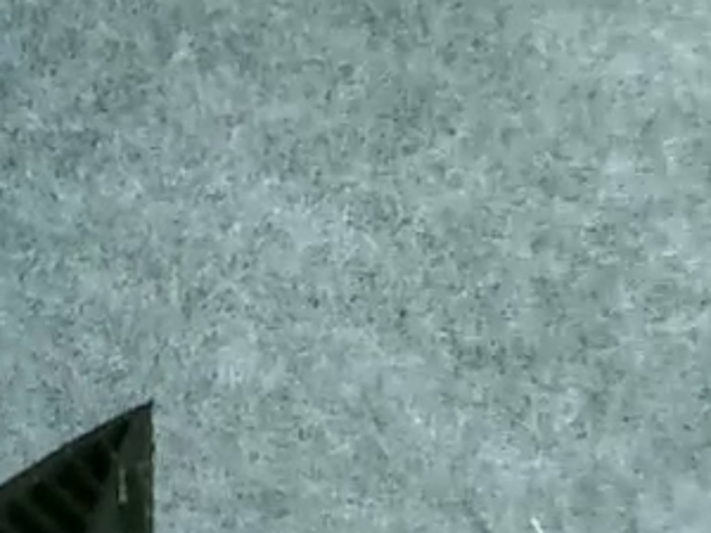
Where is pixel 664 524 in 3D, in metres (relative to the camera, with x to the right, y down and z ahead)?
(0.052, 0.044, 0.192)

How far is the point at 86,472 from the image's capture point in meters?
0.116

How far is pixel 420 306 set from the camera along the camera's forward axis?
0.640 feet

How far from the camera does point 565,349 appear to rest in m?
0.194

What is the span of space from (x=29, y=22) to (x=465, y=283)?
94 mm

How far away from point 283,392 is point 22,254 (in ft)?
0.184

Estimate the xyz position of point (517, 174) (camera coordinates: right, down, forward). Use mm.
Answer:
(28, -16, 195)

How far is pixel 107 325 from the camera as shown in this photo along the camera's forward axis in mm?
197

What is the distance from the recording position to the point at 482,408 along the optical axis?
0.637ft

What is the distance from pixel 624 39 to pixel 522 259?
0.136ft

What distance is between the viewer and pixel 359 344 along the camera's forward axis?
0.641 ft

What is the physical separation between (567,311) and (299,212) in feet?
0.164

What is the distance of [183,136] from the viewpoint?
0.643 ft

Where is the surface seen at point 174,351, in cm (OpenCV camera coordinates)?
(-3.4, 1.6, 19.7)

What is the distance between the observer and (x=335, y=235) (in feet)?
0.641

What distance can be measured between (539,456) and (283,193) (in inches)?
2.55

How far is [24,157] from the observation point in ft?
0.646

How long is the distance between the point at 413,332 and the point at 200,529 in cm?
5.4
